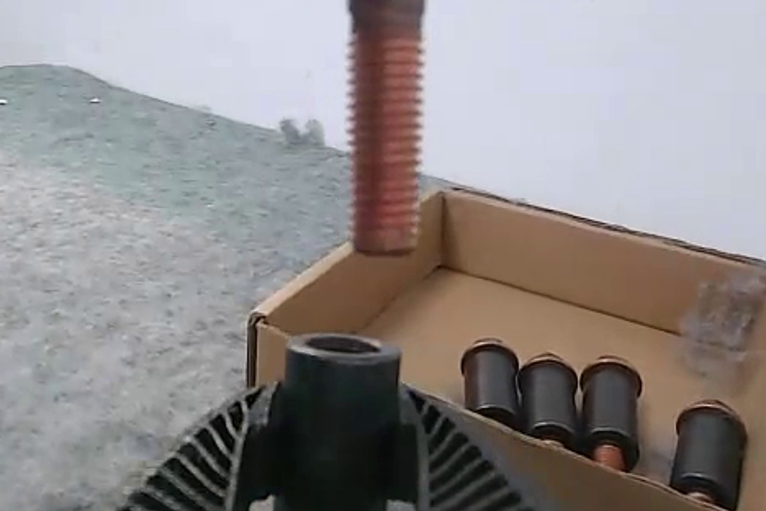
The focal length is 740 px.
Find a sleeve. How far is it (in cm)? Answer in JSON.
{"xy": [334, 500], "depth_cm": 11.7}
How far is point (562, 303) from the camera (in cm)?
34.8
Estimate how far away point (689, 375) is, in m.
0.302
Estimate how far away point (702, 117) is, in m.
0.416
